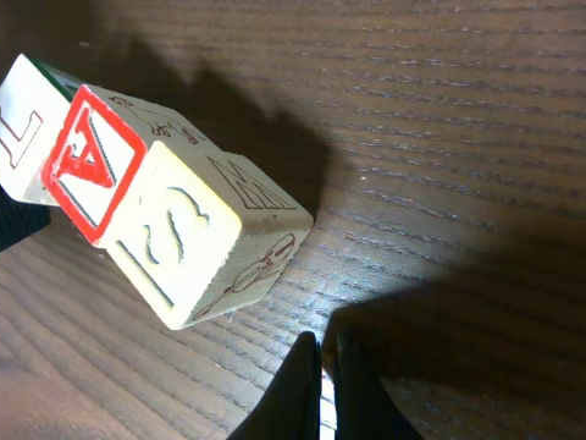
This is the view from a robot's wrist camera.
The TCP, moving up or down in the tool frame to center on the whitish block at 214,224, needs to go 0.039m up.
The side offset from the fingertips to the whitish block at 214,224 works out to 0.019m left.
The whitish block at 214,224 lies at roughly 0.074m from the camera.
